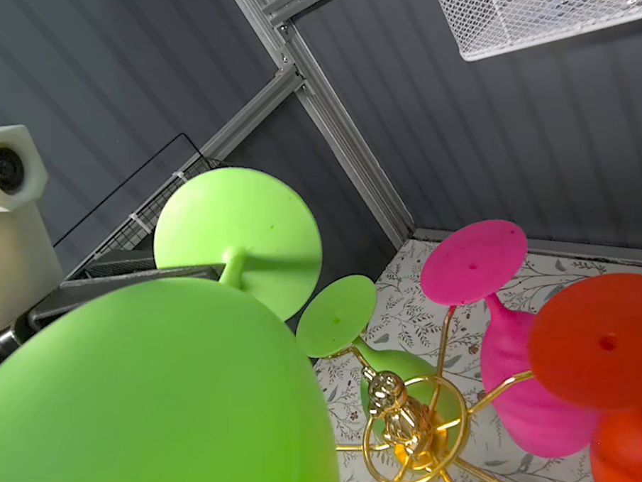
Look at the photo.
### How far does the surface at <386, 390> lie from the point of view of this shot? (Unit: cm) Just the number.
26.0

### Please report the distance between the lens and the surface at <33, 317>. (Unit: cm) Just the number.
20.9

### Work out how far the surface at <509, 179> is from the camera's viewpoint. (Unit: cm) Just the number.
72.2

